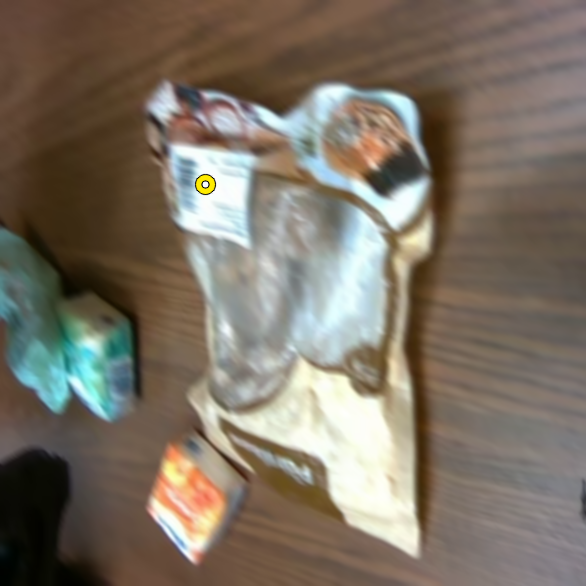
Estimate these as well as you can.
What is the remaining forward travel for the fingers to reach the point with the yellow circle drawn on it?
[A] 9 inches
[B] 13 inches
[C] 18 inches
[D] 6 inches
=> [D]
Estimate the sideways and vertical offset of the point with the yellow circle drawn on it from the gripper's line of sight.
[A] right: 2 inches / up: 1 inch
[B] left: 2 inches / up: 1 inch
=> [B]
